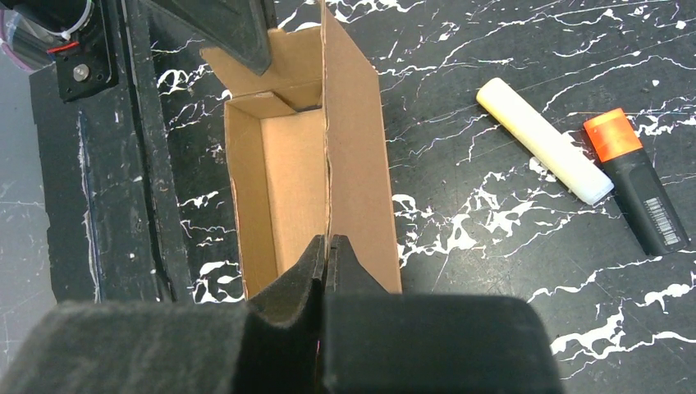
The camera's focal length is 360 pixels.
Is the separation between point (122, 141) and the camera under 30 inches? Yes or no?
yes
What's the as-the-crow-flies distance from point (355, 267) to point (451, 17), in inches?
They're about 11.2 inches apart.
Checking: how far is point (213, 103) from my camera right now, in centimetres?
I'd estimate 34.9 centimetres.
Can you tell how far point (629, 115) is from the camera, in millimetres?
The camera is 265 millimetres from point (629, 115).
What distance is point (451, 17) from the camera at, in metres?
Close to 0.308 metres.
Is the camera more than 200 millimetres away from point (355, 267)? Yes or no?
no
